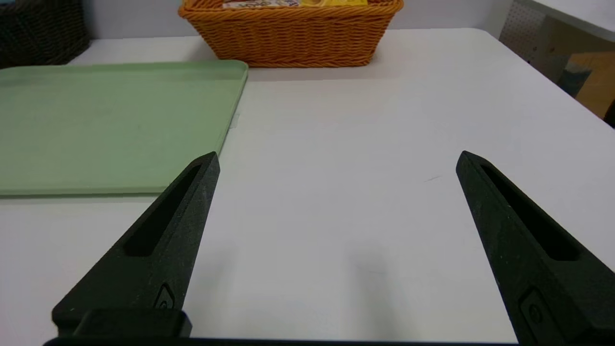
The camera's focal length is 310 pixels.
The orange basket at (293, 38) is further than the tray at (111, 125) by how much, in cm? Reply in plain English.

That's about 7.1 cm.

What's the as-the-crow-flies distance from the orange basket at (293, 38) to the point at (442, 181), in cm? Reply in plain English.

Around 27.6 cm.

How much extra depth does the point at (317, 77) have over the point at (64, 288), in cm? Reply in plain English.

Around 22.3 cm deeper.

The point at (524, 184) and the point at (378, 333): which is further from the camera? Reply in plain English.

the point at (524, 184)

If you measured from the camera, would the point at (442, 181) or the point at (168, 105) be closer? Reply in plain English.

It's the point at (442, 181).

How far does the point at (47, 212) lie from the point of view of this shot, in cm? Reply in plain English.

25.2 cm.

